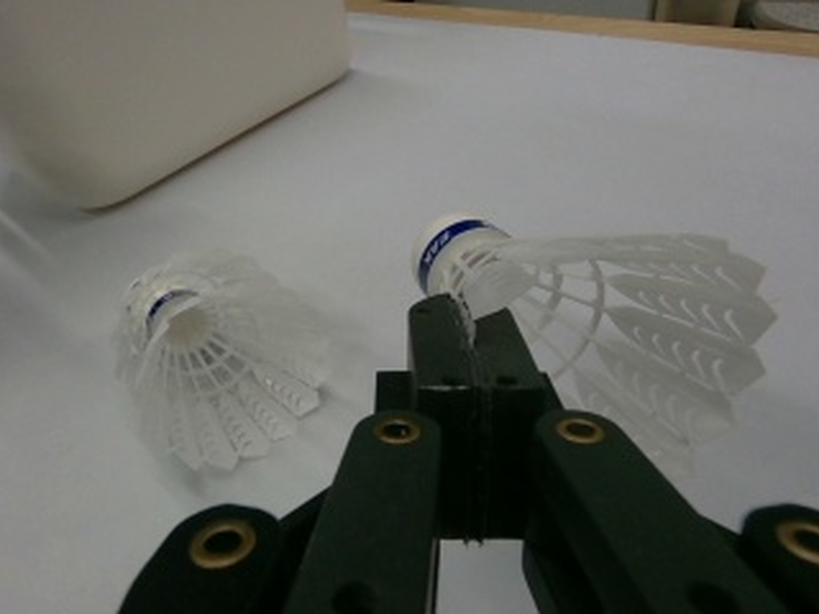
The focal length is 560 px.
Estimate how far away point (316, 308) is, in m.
0.24
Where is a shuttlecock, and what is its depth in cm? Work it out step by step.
Location: (221, 333)
Endpoints: (131, 390), (317, 317)
Size in the image = sqrt((317 - 131)^2 + (390 - 317)^2) = 200 px
Actual size: about 7.8 cm
Distance = focal length * actual size / size in the image = 560 * 7.8 / 200 = 21.8 cm
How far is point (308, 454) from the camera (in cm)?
18.7
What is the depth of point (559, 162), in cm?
29.6
